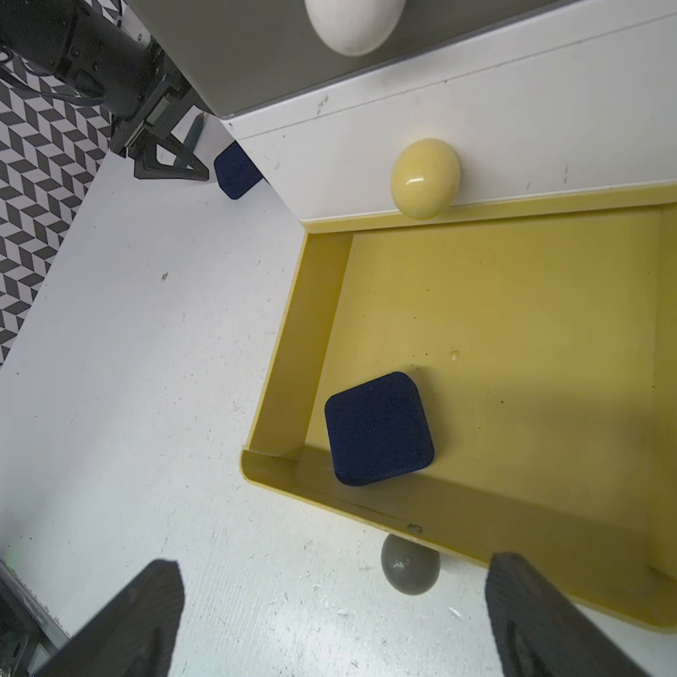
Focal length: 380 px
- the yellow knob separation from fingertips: 13.7 centimeters
